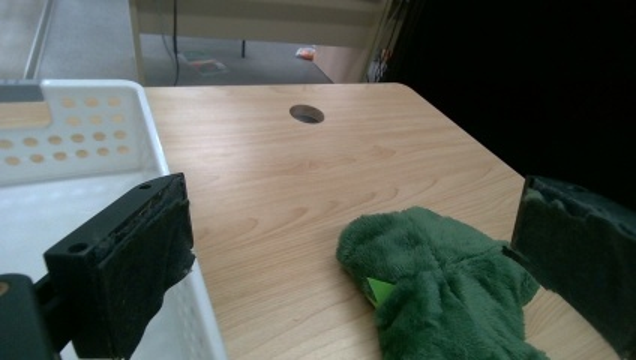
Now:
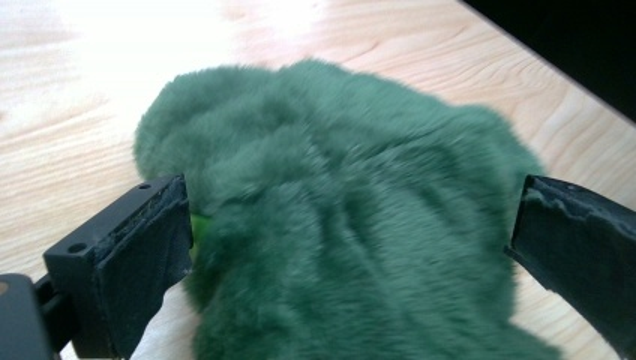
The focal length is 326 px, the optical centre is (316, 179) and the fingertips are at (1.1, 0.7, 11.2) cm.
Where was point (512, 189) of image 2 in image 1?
[520, 280]
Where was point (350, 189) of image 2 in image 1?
[450, 276]
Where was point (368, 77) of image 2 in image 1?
[449, 220]
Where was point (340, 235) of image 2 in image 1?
[448, 294]
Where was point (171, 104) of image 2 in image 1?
[362, 229]
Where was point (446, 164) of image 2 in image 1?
[490, 267]
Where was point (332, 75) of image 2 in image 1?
[432, 219]
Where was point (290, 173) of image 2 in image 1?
[425, 267]
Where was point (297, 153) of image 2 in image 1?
[427, 259]
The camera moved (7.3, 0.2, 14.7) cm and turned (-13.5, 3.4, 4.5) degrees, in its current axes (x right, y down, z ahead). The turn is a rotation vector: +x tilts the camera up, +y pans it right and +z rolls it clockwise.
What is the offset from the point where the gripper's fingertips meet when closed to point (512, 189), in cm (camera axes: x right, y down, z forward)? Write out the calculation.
Match in image 1: (520, 280)
Lens distortion: small, but the point shifts too little to triangulate reliably
Depth by eye ≈ 9.5 cm
Right of the camera = (x - centre x) × depth / focal length = (512 - 316) × 9.5 / 326 = 5.7 cm
Down from the camera = (y - centre y) × depth / focal length = (189 - 179) × 9.5 / 326 = 0.3 cm
Offset = (right, down, depth) - fingertips = (5.7, 0.3, 9.5) - (1.1, 0.7, 11.2) = (4.6, -0.4, -1.7) cm
Between the fingers? maybe
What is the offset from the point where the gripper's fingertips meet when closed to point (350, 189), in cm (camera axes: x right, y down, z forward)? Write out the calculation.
Match in image 1: (450, 276)
Lens distortion: small
Corrected for the turn = (450, 276) rotated by (13.5, -3.4, -4.5) degrees = (427, 186)
Parallax in x = 427 - 350 = 77 px
Pixels from centre = 427 - 316 = 111 px
Depth = (focal length × move right - pixels from centre × move ahead) / parallax = (326 × 7.3 - 111 × 14.7) / 77 = (2379.8 - 1631.7) / 77 = 748.1 / 77 = 9.7 cm
Right of the camera = (x - centre x) × depth / focal length = (350 - 316) × 9.7 / 326 = 1.0 cm
Down from the camera = (y - centre y) × depth / focal length = (189 - 179) × 9.7 / 326 = 0.3 cm
Offset = (right, down, depth) - fingertips = (1.0, 0.3, 9.7) - (1.1, 0.7, 11.2) = (-0.1, -0.4, -1.5) cm
Between the fingers? yes
